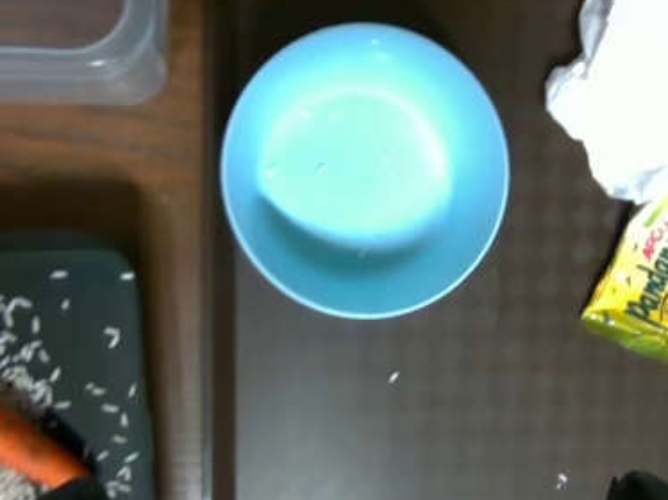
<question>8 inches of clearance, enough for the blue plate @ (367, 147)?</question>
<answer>yes</answer>
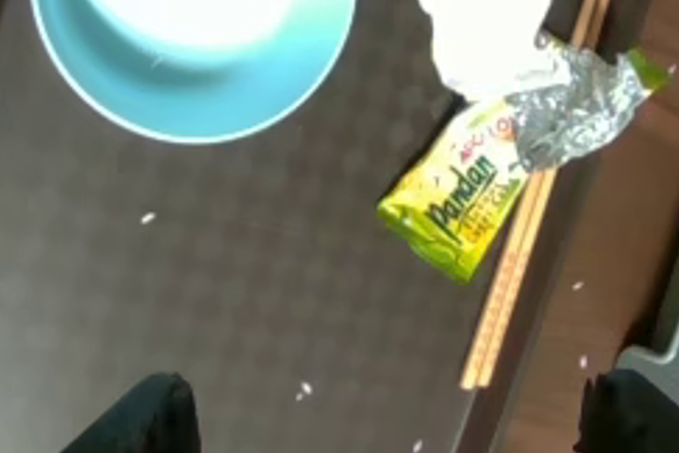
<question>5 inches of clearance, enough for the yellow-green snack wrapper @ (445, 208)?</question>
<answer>yes</answer>
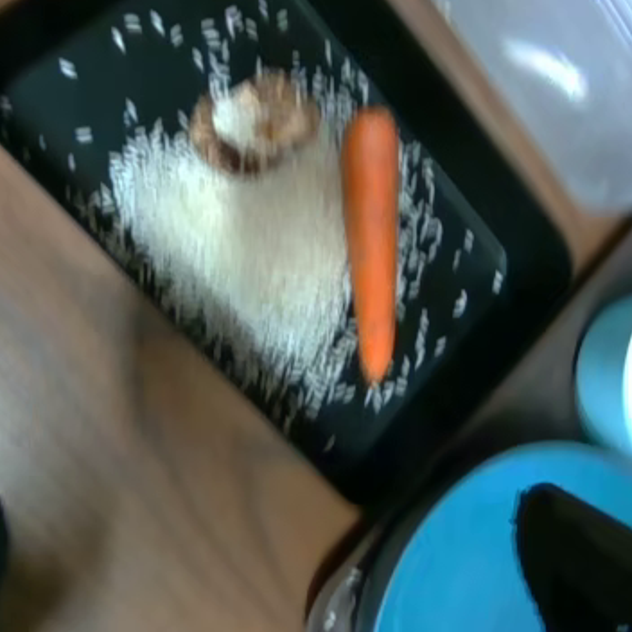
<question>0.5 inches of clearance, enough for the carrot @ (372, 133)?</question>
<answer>no</answer>
